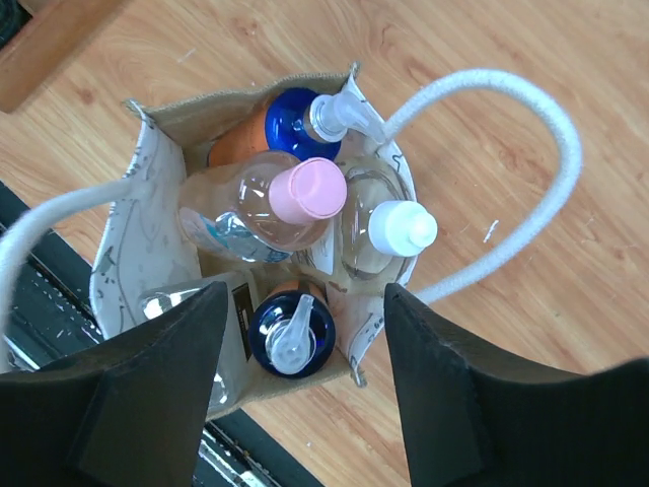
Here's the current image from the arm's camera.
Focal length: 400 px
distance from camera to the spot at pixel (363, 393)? approximately 38.3 cm
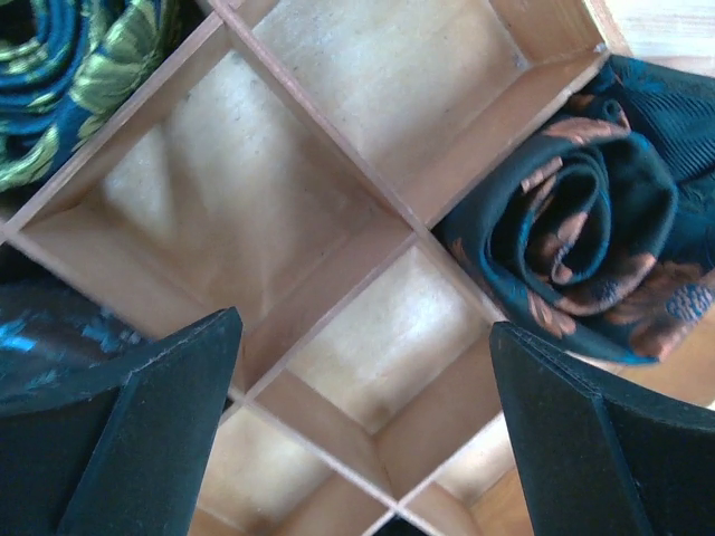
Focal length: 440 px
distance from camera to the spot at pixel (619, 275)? approximately 15.8 cm
